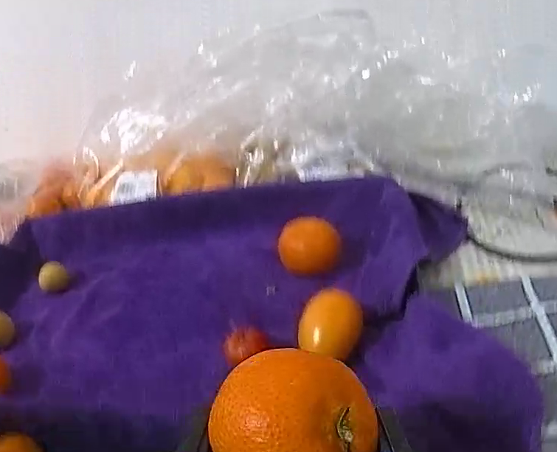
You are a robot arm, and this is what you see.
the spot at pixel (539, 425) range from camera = 16 centimetres
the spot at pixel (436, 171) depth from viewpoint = 37 centimetres
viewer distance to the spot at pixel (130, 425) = 18 centimetres
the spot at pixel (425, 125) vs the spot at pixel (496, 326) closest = The spot at pixel (496, 326)
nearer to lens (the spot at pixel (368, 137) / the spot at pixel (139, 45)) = The spot at pixel (368, 137)
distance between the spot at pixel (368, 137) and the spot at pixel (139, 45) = 27 centimetres
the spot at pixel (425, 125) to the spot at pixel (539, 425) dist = 28 centimetres
